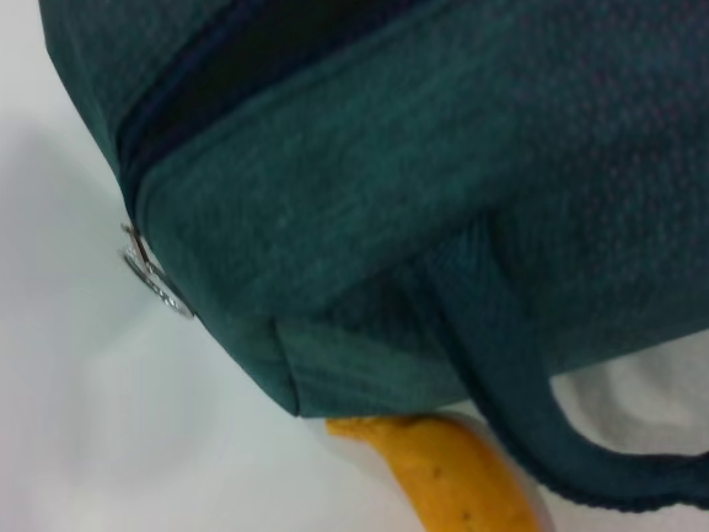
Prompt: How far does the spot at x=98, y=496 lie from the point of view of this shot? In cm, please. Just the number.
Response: 34

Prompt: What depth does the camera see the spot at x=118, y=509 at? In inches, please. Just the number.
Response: 13

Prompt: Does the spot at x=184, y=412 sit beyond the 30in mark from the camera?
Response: No.

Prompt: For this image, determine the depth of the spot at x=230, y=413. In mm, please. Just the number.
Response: 326

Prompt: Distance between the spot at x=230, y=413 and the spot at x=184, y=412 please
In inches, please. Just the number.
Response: 1

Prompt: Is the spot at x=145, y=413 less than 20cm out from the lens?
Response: No.

